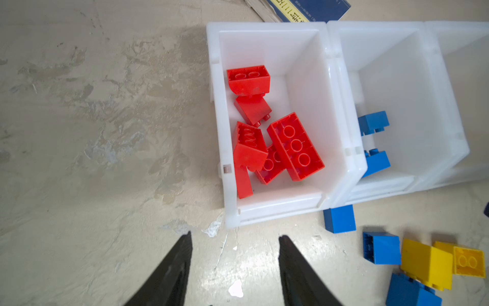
From the camera's view, does the blue brick located at [338, 217] sit to the right or to the left of the red oblong plastic brick located at [250, 152]?
Right.
Is the red lego located at [301, 160] too wide to fit between the fingers when they open to 8 cm?
No.
Toward the blue brick located at [338, 217], does the red oblong plastic brick located at [250, 152] need to move up or down in the image?
Down.
